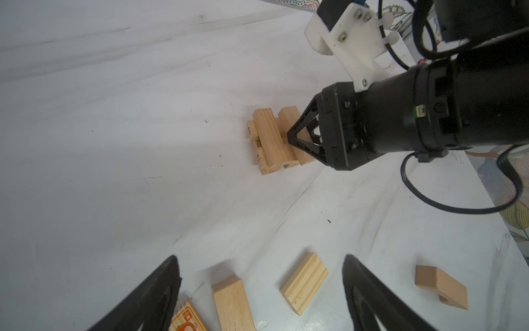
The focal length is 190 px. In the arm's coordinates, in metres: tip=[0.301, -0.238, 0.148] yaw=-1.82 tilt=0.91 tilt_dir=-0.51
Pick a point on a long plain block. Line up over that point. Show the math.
Long plain block: pixel (300, 288)
Spot straight below the gripper: (222, 255)
Offset right in the picture ≈ 0.091 m
Offset up in the picture ≈ -0.034 m
Picture right, in the arm's axes = (cos(yaw), sin(yaw)) = (cos(-1.82), sin(-1.82)) = (-0.247, -0.969)
Picture up, in the arm's axes = (-sin(yaw), cos(yaw)) = (0.969, -0.247)
Move = offset right × picture right + offset up × picture up = 0.091 × (-0.247, -0.969) + (-0.034) × (0.969, -0.247) = (-0.055, -0.080) m
Goal = tip + move = (0.301, -0.238) + (-0.055, -0.080) = (0.246, -0.318) m
Length of the move = √((-0.055)² + (-0.080)²) = 0.097 m
Lined up already (within 0.02 m)? 0.097 ≥ 0.02, so no
